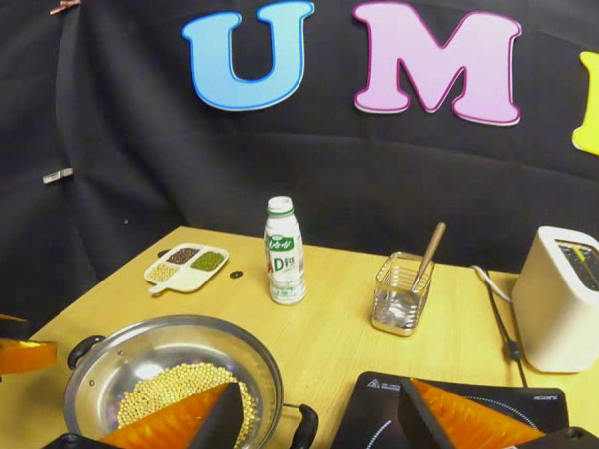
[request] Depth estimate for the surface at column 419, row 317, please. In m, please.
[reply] 0.473 m.
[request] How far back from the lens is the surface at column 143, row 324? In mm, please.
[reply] Maybe 382 mm.
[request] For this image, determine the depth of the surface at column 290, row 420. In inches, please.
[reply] 12.9 in from the camera.
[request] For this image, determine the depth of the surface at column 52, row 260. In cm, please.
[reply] I'd estimate 85.1 cm.
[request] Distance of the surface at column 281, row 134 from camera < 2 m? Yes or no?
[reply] Yes.
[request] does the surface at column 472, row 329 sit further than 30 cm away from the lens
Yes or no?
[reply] Yes.
